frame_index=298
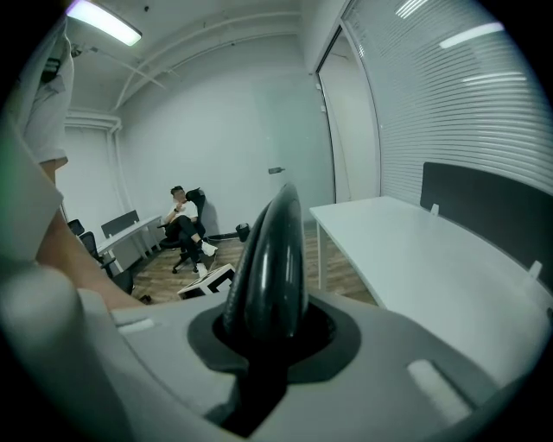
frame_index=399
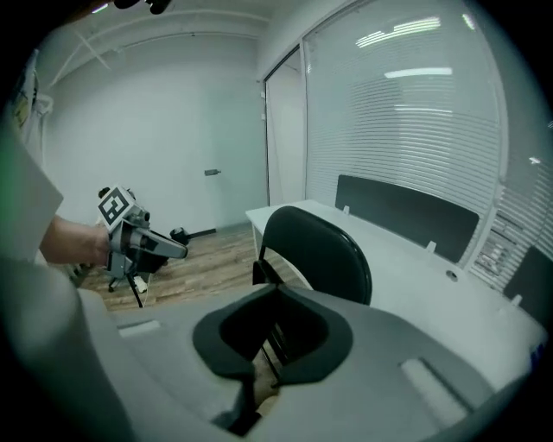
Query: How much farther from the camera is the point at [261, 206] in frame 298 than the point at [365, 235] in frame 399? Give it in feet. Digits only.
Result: 4.7
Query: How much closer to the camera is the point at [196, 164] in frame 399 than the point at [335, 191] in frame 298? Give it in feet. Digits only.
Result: 0.9
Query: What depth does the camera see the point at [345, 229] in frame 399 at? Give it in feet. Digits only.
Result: 2.1
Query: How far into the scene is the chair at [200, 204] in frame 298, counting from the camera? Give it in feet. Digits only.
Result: 6.4
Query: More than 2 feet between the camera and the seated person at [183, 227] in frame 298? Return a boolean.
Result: True
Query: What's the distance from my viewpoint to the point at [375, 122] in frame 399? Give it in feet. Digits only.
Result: 1.7
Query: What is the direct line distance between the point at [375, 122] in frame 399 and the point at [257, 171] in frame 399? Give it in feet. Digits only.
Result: 5.3
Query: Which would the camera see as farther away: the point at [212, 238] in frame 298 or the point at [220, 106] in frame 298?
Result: point at [212, 238] in frame 298
